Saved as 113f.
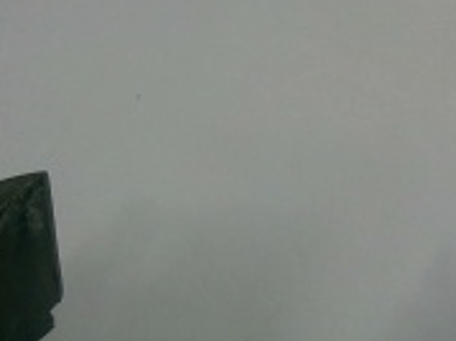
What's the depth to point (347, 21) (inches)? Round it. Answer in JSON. {"answer_in": 9}
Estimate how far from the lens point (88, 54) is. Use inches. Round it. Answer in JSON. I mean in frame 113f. {"answer_in": 8}
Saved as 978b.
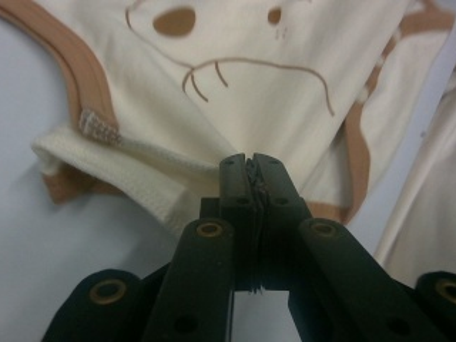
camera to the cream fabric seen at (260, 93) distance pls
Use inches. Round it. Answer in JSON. {"answer_in": 5}
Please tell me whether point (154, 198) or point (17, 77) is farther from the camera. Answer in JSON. {"answer": "point (17, 77)"}
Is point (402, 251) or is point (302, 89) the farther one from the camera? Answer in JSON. {"answer": "point (402, 251)"}
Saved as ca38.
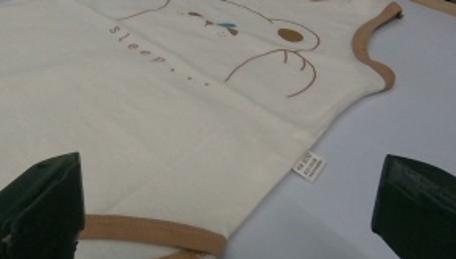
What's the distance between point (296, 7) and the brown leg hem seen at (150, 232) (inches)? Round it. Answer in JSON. {"answer_in": 11}
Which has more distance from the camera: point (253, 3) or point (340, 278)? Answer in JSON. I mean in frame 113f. {"answer": "point (253, 3)"}
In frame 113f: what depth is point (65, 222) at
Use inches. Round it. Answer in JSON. {"answer_in": 6}
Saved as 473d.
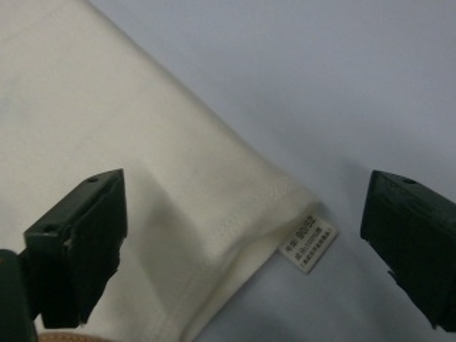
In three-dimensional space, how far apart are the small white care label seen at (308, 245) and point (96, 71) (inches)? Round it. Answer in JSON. {"answer_in": 5}
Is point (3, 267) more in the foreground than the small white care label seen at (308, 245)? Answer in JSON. {"answer": true}
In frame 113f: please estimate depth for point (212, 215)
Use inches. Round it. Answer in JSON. {"answer_in": 6}
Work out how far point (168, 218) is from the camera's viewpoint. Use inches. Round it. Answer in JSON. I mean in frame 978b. {"answer_in": 4}
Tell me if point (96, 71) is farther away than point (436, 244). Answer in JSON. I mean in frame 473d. {"answer": true}
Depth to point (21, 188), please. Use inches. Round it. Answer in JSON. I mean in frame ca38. {"answer_in": 3}
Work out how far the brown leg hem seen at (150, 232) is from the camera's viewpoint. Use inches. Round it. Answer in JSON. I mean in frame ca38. {"answer_in": 6}
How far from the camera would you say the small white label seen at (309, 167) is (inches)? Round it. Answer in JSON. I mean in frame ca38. {"answer_in": 7}
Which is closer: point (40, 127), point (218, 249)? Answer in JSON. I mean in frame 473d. {"answer": "point (218, 249)"}
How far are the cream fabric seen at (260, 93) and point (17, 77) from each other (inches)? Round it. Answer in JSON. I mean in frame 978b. {"answer_in": 4}
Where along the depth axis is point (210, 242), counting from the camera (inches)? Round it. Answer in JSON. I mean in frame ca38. {"answer_in": 6}
